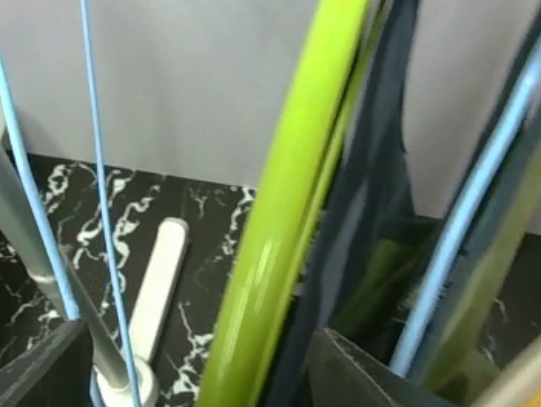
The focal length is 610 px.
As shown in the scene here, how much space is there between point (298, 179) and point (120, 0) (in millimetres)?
426

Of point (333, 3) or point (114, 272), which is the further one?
point (114, 272)

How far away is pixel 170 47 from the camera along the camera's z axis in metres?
0.542

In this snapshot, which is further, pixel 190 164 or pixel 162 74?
pixel 190 164

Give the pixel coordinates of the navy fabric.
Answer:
[362, 242]

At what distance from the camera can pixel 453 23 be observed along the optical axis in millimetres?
471

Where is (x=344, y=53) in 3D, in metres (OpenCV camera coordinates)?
(0.017, -0.034, 0.145)

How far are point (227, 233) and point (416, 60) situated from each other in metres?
0.270

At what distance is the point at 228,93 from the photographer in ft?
1.895

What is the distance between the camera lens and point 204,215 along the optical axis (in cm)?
67.9

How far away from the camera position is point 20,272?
638mm

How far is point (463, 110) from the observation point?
54.1 centimetres

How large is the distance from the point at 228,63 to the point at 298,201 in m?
0.428

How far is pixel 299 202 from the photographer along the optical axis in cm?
13.8

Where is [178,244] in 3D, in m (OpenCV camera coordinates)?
(-0.099, 0.043, 0.636)

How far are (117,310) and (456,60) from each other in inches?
14.85

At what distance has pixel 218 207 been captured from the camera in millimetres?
685

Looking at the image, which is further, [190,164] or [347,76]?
[190,164]
